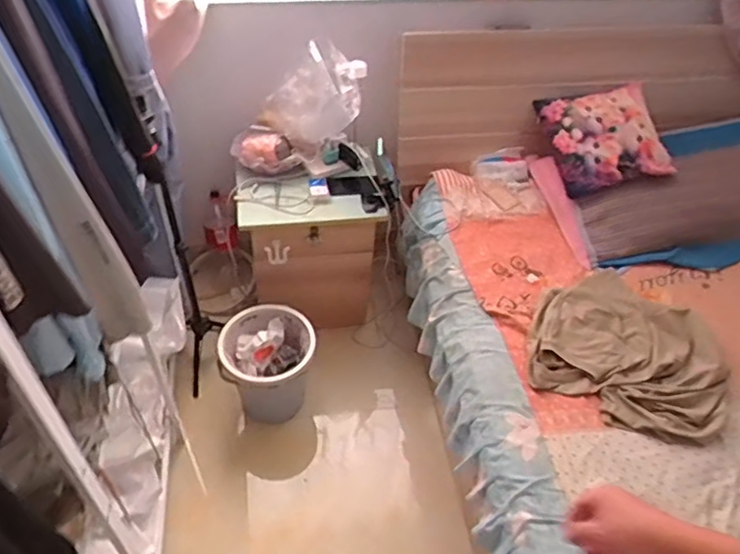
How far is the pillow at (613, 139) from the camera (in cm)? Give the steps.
Edge pixels: (533, 101), (675, 171)
True size ≈ 40.3 cm
Apparent size = √((675 - 533)² + (171 - 101)²) = 158 px
Focal length ≈ 620 px
Depth = focal length · true size / apparent size = 620 · 40.3 / 158 = 158.1 cm
